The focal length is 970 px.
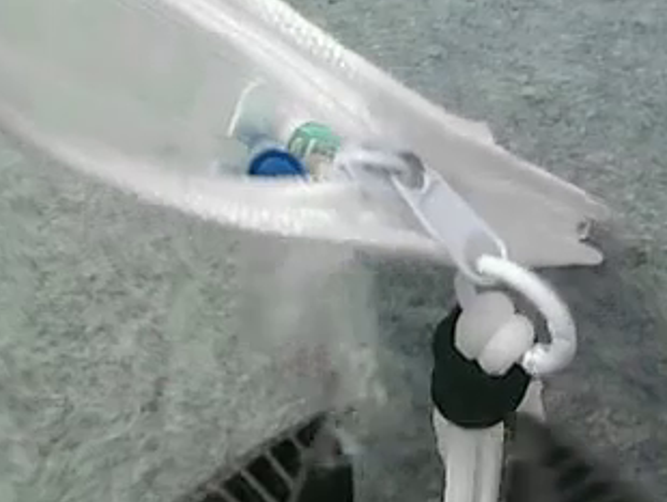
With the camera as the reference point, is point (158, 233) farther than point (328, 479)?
Yes

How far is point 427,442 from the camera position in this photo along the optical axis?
26.5 cm

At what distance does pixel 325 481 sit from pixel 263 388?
0.533 ft

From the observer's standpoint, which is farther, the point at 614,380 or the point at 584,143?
the point at 584,143

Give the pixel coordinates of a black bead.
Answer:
(465, 391)

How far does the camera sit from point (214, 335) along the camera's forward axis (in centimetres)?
29.8

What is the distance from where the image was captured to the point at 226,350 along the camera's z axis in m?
0.294

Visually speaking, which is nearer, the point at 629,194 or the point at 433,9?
the point at 629,194

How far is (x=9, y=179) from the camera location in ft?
1.167

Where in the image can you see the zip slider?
(407, 182)

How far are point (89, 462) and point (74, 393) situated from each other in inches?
0.95

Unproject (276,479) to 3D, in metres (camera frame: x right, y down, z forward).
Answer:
(-0.007, 0.027, 0.118)

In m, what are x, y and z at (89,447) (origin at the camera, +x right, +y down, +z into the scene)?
(-0.067, 0.054, 0.279)

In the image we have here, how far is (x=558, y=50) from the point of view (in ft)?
1.213

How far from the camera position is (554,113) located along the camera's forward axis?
0.347 meters

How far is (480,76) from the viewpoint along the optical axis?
0.365 metres

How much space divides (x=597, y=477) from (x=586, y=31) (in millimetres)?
297

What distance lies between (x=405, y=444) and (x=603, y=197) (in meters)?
0.112

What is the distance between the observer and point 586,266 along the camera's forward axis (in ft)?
0.972
